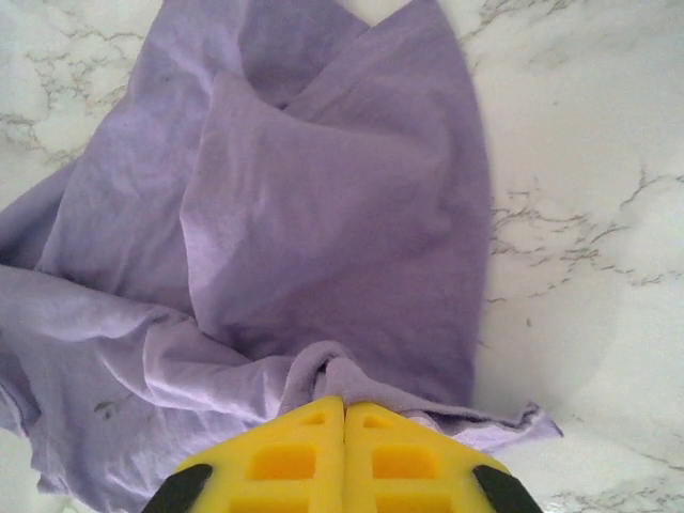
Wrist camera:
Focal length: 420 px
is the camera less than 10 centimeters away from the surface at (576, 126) No
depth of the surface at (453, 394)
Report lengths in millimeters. About 199 millimeters from the camera.
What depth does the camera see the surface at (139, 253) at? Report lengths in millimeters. 271 millimeters.
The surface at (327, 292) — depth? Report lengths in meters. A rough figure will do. It's 0.22 meters away.
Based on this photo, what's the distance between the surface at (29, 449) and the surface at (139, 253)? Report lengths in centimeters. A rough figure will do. roughly 20 centimeters
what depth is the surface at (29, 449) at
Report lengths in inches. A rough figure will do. 13 inches.
